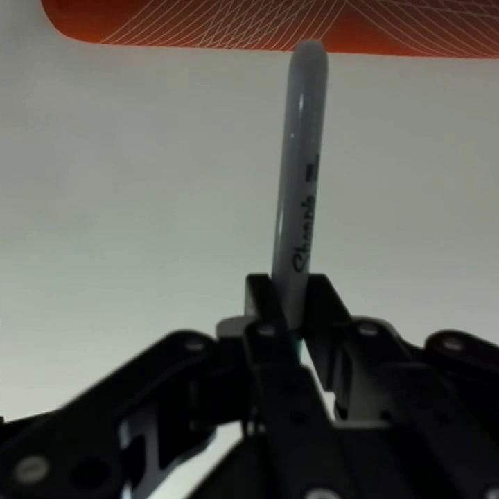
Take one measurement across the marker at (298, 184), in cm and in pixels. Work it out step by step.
Physical size ≈ 1.1 cm
Endpoints: (279, 183), (316, 186)
Size in pixels = √((316 - 279)² + (186 - 183)²) = 37 px
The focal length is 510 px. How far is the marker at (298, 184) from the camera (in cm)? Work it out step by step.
Depth = focal length · physical size / size in pixels = 510 · 1.1 / 37 = 15.2 cm
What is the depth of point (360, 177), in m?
1.008
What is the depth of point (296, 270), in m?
0.152
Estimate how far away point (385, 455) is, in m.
0.088
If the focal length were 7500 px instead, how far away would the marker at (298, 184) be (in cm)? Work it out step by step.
Depth = focal length · physical size / size in pixels = 7500 · 1.1 / 37 = 223.0 cm
